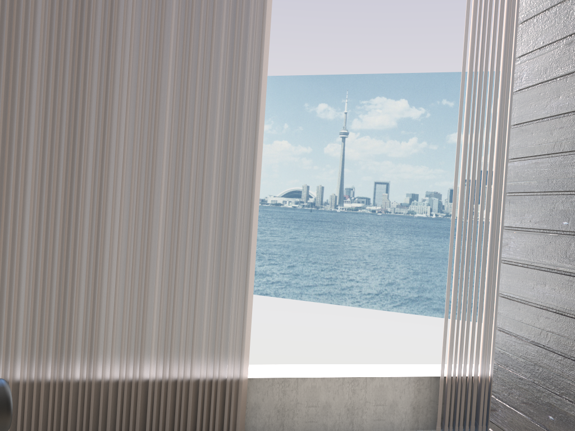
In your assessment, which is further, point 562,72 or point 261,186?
point 261,186

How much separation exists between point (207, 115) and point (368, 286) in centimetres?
2997

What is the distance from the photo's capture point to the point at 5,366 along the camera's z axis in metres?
1.94

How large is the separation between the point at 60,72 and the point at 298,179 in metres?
30.7

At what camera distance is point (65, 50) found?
196 cm

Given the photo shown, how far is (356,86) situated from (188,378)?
102 ft

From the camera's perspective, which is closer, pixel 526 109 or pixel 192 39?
pixel 526 109

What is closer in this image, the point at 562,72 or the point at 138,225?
the point at 562,72

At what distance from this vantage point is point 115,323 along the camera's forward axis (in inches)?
79.6

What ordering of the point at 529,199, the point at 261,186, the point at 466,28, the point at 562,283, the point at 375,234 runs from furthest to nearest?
the point at 261,186 > the point at 375,234 > the point at 466,28 > the point at 529,199 > the point at 562,283

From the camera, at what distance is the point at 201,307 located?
2119 millimetres

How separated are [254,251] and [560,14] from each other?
1.43 metres

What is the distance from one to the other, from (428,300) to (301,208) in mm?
9741

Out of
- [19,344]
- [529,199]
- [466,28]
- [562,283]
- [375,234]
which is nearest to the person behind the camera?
[562,283]

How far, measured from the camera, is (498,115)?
241 centimetres

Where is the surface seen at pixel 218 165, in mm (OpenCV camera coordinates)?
(-295, -214, 2117)

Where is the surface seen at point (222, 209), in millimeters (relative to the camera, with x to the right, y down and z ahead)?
(-278, -25, 2134)

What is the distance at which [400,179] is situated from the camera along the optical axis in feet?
100

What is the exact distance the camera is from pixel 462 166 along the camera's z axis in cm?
236

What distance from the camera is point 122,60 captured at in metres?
2.00

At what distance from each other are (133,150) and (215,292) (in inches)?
26.6

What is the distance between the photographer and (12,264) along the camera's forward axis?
1.94 m

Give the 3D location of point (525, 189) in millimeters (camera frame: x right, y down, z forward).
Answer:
(842, -90, 1762)
